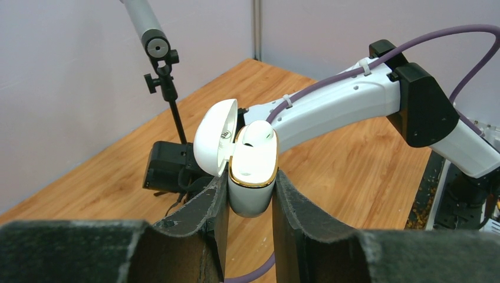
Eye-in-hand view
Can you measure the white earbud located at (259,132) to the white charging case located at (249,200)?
3.7 centimetres

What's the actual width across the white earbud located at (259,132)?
1.9 centimetres

